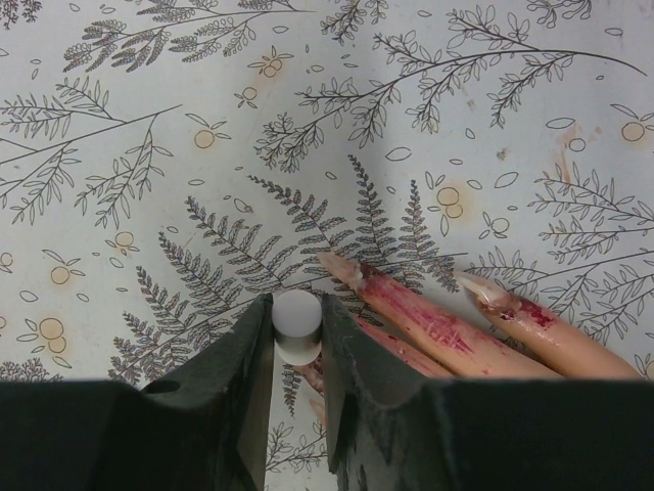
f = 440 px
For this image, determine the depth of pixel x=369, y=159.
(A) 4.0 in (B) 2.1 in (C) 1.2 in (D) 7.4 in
D
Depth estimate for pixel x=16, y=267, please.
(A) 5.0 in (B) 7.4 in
B
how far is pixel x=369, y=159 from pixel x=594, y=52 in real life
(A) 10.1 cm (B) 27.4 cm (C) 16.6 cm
A
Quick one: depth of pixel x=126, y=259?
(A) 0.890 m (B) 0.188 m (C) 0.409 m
B
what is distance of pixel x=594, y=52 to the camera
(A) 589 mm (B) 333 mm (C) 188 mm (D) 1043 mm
C
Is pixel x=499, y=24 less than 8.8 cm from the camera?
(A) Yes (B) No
B
